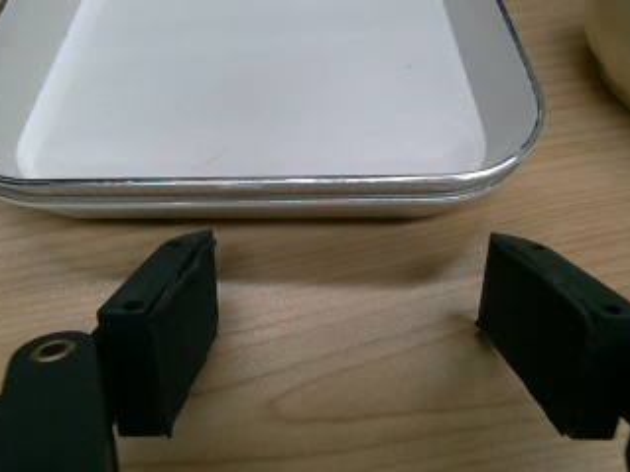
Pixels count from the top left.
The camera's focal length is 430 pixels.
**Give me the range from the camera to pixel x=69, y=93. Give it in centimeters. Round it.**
Approximately 14 cm.

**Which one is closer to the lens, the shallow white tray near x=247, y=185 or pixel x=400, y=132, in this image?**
The shallow white tray near x=247, y=185.

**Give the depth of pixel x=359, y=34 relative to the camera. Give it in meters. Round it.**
Approximately 0.16 m.

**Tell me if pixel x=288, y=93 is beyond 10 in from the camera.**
No.

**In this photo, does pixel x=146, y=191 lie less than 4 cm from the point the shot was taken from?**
No.

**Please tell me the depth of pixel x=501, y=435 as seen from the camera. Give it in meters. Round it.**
Approximately 0.09 m.

